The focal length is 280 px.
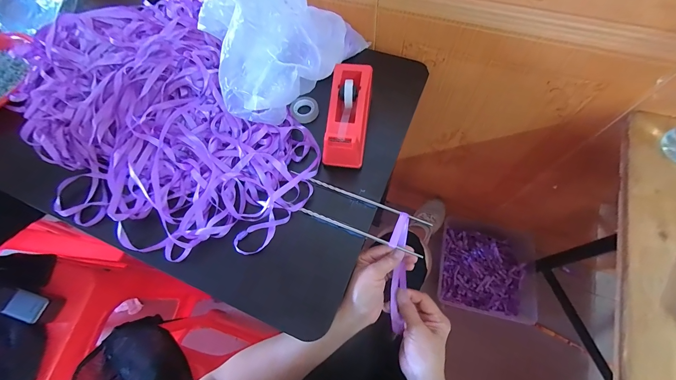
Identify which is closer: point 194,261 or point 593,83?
point 194,261

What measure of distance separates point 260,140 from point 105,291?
2.070 feet

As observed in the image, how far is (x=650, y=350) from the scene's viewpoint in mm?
338

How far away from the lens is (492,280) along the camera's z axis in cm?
95.0

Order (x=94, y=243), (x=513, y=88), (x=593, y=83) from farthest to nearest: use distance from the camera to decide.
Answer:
(x=94, y=243)
(x=513, y=88)
(x=593, y=83)

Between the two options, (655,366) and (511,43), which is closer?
(655,366)

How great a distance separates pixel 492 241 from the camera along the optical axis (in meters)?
1.020

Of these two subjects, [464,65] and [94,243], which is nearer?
[464,65]

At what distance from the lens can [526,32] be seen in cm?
44.7

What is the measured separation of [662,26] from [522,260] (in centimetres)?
78.5

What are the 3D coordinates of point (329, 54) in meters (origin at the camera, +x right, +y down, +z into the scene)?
(-0.012, -0.209, 0.441)

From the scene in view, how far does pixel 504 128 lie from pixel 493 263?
55.1cm

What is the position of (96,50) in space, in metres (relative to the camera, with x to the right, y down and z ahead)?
(-0.385, -0.223, 0.454)

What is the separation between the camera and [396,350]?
1.437ft

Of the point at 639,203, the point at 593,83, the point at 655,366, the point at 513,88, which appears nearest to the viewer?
the point at 655,366

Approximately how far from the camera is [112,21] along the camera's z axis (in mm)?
481

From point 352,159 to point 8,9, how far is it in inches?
37.30

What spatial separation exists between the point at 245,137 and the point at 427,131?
479 millimetres

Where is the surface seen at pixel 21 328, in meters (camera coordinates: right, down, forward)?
(-0.704, 0.308, 0.635)

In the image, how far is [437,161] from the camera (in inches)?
33.19

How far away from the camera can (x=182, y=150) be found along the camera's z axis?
1.486 feet

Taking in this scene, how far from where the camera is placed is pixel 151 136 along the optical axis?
0.430 metres

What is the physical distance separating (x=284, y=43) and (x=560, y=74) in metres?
0.459
